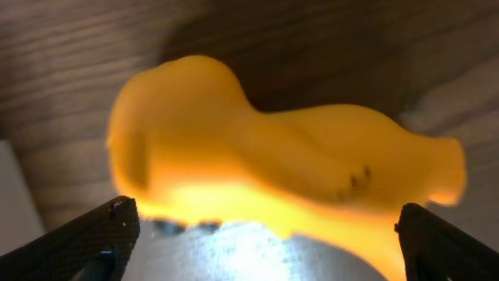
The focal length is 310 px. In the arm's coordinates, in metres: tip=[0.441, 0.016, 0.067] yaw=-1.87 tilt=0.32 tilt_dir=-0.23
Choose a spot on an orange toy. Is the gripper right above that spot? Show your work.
Orange toy: at (212, 176)
Going straight down, the gripper lands at: (269, 161)
Error right in the image ≈ -0.021 m
Error up in the image ≈ 0.007 m (measured parallel to the ground, though from here the point appears below the landing spot)
Image right, in the arm's axes = (cos(yaw), sin(yaw)) = (cos(-1.87), sin(-1.87)) = (-0.295, -0.956)
Image up, in the arm's axes = (-sin(yaw), cos(yaw)) = (0.956, -0.295)
Move = error right × image right + error up × image up = -0.021 × (-0.295, -0.956) + 0.007 × (0.956, -0.295) = (0.013, 0.018) m
Goal = tip + move = (0.441, 0.016) + (0.013, 0.018) = (0.454, 0.034) m
Distance to move = √(0.013² + 0.018²) = 0.022 m
Lined up (within 0.02 m)? 0.022 ≥ 0.02, so no
